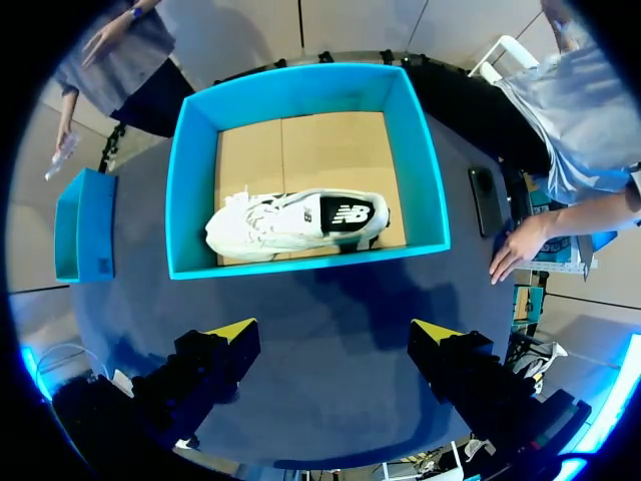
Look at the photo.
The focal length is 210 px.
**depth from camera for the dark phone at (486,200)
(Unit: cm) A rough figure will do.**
38

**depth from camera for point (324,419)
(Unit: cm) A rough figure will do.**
36

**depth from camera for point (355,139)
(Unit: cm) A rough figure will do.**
37

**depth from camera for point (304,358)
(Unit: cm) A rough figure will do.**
36

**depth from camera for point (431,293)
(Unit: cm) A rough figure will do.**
38

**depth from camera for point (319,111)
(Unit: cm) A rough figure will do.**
36

